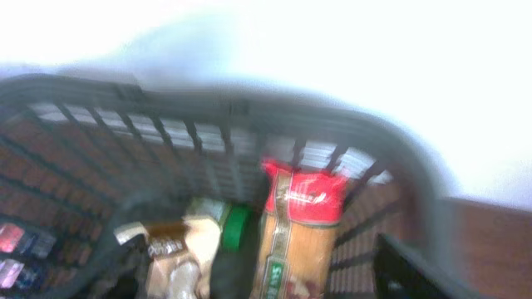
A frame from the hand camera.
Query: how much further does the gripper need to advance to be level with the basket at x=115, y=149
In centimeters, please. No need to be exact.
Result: 24
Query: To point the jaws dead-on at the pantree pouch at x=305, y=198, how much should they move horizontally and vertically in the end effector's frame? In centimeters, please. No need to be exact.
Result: right: 4, down: 8
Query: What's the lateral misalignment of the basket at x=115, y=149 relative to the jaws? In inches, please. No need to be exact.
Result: left: 8
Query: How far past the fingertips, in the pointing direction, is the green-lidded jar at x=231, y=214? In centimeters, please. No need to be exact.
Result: 25
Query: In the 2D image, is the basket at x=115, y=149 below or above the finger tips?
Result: above
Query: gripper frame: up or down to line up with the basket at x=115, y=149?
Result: down
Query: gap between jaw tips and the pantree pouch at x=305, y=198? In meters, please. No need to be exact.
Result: 0.18
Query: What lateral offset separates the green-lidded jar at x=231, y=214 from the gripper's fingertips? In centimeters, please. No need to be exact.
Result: left: 5
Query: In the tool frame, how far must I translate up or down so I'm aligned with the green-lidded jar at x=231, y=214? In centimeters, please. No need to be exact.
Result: down: 18
